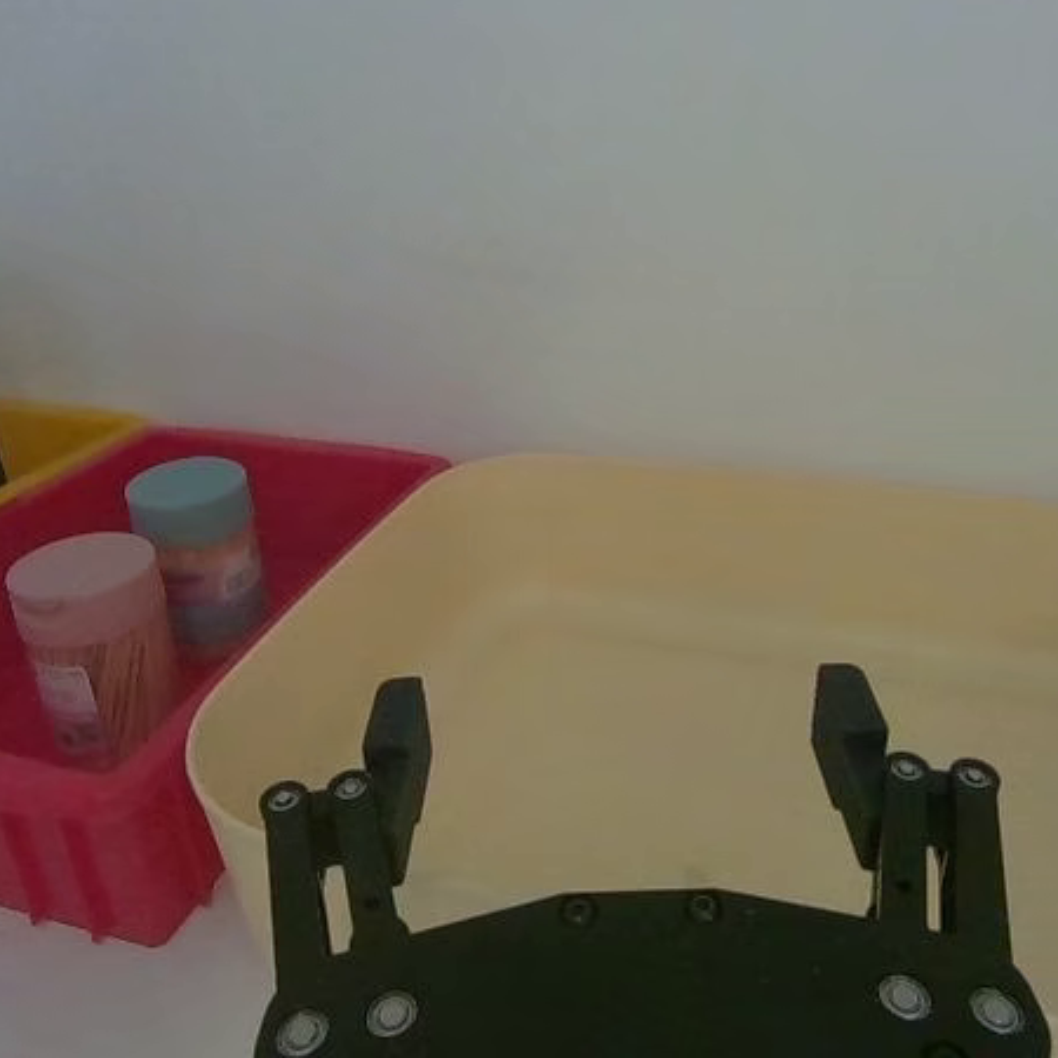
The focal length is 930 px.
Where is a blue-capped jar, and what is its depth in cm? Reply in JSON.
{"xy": [186, 504], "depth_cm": 37.8}
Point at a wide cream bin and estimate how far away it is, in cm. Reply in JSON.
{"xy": [614, 628], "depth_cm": 43.0}
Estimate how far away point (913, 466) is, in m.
0.404
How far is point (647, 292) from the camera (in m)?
0.406
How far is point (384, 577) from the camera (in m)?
0.369
